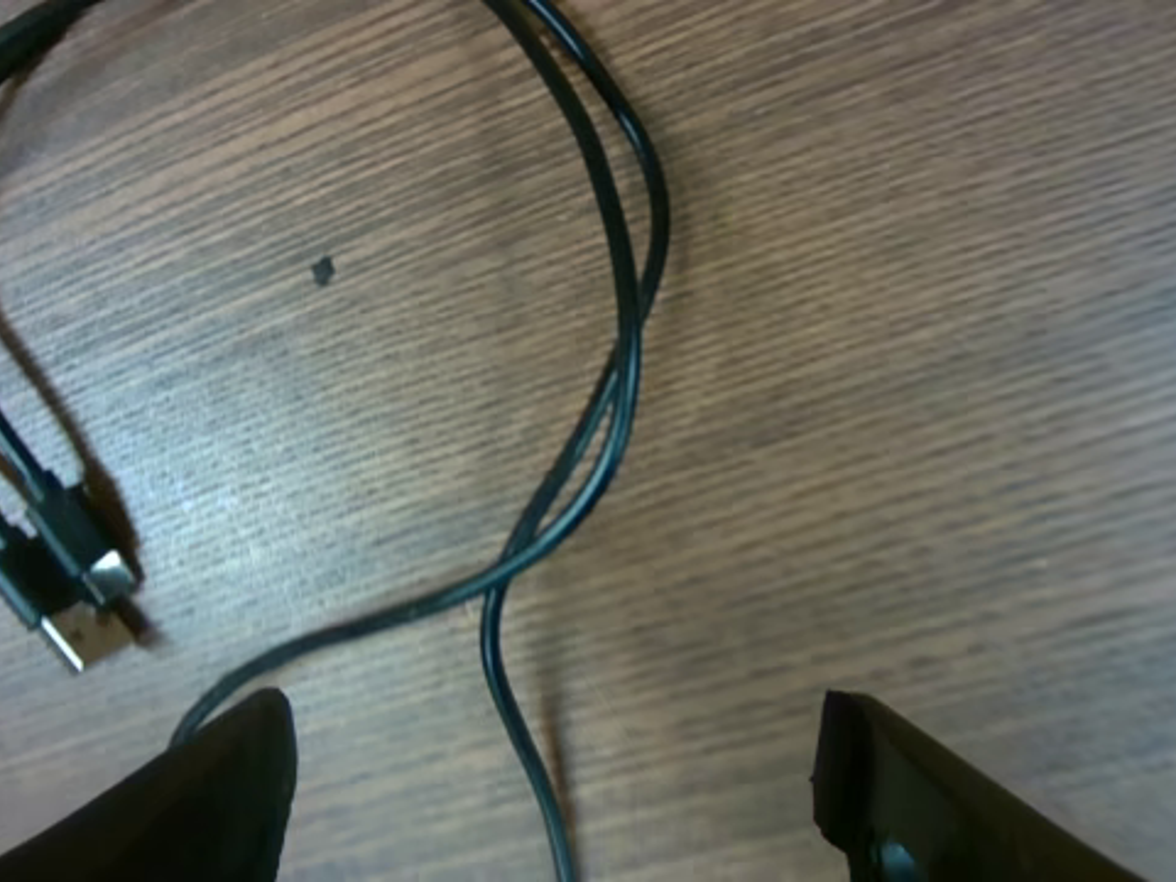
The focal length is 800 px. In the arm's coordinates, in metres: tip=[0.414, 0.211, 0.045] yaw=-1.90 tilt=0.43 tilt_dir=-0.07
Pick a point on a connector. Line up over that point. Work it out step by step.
Connector: at (72, 527)
Where the gripper would land: (601, 625)
Gap right in the image: about -0.103 m
Gap up in the image: about 0.016 m
Image right, in the arm's axes = (cos(yaw), sin(yaw)) = (cos(-1.90), sin(-1.90)) = (-0.323, -0.946)
Image up, in the arm's axes = (-sin(yaw), cos(yaw)) = (0.946, -0.323)
Move = gap right * image right + gap up * image up = -0.103 * (-0.323, -0.946) + 0.016 * (0.946, -0.323) = (0.048, 0.092) m
Goal = tip + move = (0.414, 0.211) + (0.048, 0.092) = (0.462, 0.303) m
Length of the move = sqrt(0.048^2 + 0.092^2) = 0.104 m
Lined up to begin with (within 0.02 m)? 0.104 >= 0.02, so no
